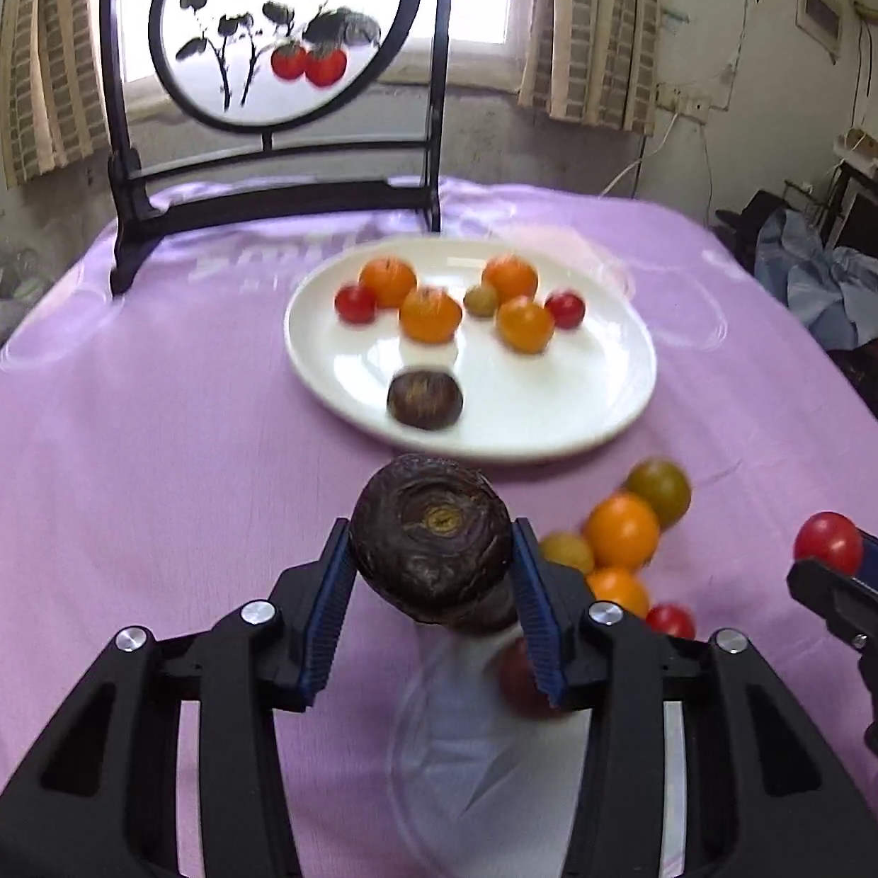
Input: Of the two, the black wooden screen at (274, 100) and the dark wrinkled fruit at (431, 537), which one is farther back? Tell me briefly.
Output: The black wooden screen, by depth.
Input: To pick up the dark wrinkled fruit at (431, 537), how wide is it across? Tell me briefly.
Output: I'd put it at 4.2 centimeters.
